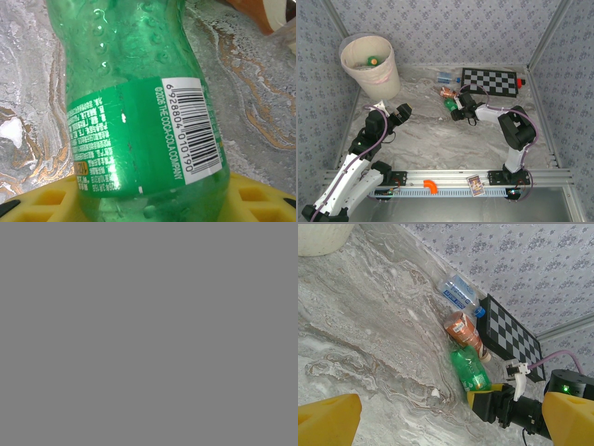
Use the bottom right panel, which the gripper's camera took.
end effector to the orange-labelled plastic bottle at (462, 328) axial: 32.5 cm.
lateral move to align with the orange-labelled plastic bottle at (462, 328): Right 2.8 cm.
